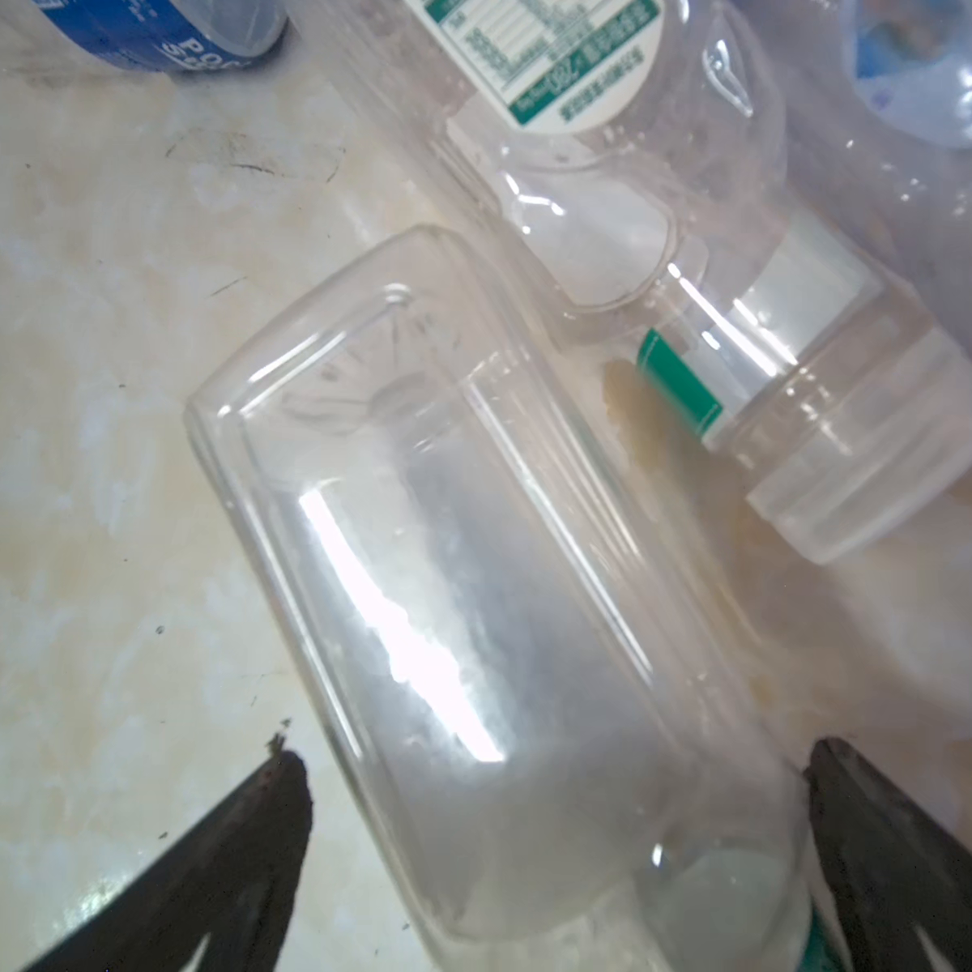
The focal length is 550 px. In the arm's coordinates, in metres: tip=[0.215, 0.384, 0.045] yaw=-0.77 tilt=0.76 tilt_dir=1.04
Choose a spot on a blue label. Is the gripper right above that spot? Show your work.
Blue label: at (139, 35)
Going straight down, the gripper lands at: (577, 740)
Offset right in the picture ≈ -0.121 m
Offset up in the picture ≈ 0.179 m
Picture right, in the arm's axes = (cos(yaw), sin(yaw)) = (cos(-0.77), sin(-0.77)) = (0.718, -0.696)
Picture up, in the arm's axes = (-sin(yaw), cos(yaw)) = (0.696, 0.718)
Move = offset right * picture right + offset up * picture up = -0.121 * (0.718, -0.696) + 0.179 * (0.696, 0.718) = (0.038, 0.213) m
Target = tip + move = (0.215, 0.384) + (0.038, 0.213) = (0.253, 0.597) m
Distance to move = sqrt(0.038^2 + 0.213^2) = 0.216 m
Lined up (within 0.02 m)? 0.216 >= 0.02, so no
